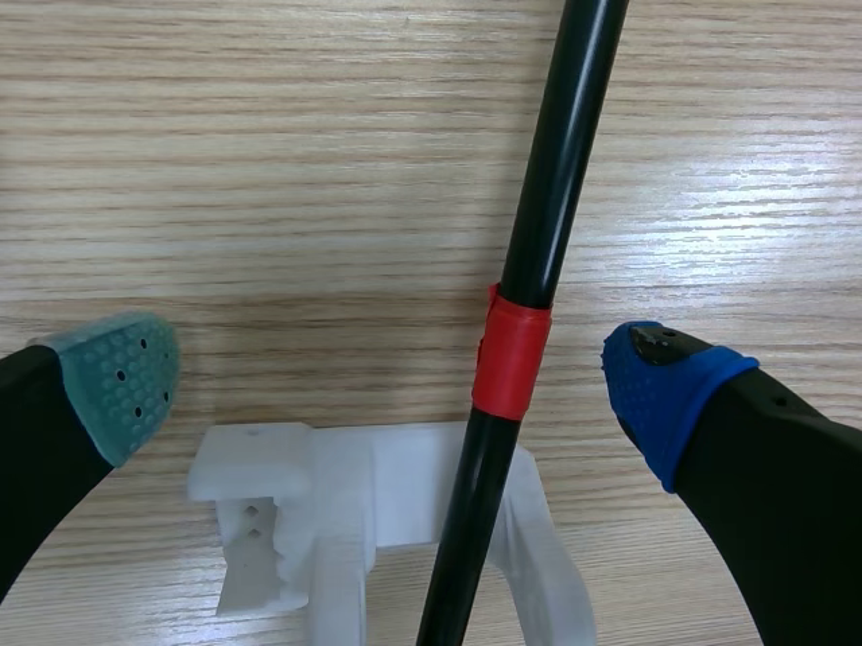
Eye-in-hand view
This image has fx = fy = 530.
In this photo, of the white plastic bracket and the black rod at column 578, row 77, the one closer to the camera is the black rod.
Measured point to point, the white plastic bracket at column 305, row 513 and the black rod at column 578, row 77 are 11 centimetres apart.
